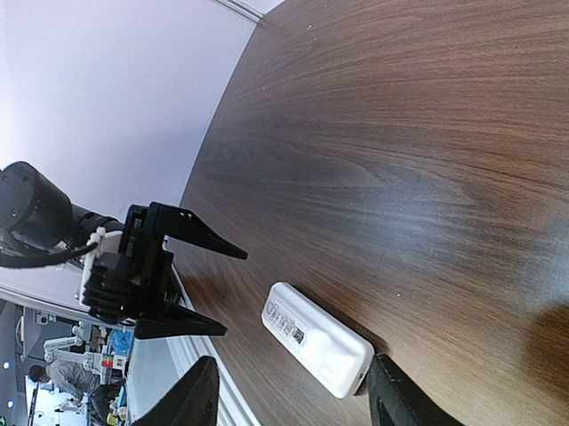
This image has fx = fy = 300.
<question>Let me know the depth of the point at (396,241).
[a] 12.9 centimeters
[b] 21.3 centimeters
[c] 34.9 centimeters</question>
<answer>b</answer>
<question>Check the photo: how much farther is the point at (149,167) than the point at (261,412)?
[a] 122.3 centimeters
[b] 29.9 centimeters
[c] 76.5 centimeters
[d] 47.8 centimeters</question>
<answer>d</answer>
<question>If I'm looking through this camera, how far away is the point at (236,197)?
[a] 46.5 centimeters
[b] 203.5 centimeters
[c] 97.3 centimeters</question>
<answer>a</answer>
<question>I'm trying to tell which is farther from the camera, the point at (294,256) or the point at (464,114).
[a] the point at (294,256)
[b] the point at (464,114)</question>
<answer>a</answer>
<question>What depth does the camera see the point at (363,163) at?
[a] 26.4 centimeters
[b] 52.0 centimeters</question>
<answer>a</answer>
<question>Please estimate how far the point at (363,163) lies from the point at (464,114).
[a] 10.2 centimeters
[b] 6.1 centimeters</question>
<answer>a</answer>
